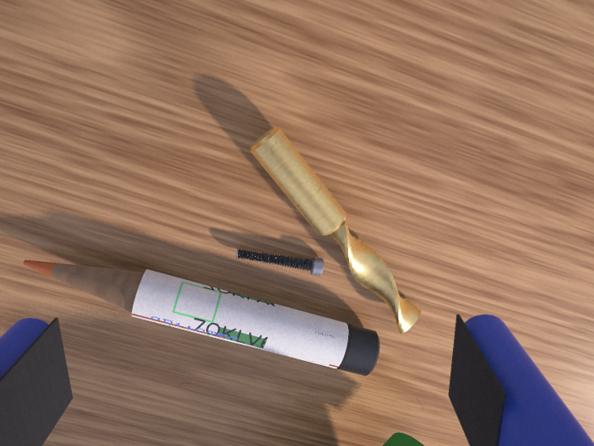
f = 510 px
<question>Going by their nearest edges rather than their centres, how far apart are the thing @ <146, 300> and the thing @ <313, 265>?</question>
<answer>1 cm</answer>
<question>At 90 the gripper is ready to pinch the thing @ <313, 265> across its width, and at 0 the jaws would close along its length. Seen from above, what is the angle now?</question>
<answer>12 degrees</answer>
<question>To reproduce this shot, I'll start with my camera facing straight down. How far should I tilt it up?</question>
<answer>18 degrees</answer>
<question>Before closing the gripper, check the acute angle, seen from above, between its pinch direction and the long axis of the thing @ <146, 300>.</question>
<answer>19 degrees</answer>
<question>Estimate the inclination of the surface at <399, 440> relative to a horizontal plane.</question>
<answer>90 degrees</answer>
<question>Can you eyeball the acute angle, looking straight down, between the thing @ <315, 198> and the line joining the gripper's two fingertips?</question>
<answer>53 degrees</answer>
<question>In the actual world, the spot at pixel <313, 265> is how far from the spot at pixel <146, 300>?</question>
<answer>5 cm</answer>
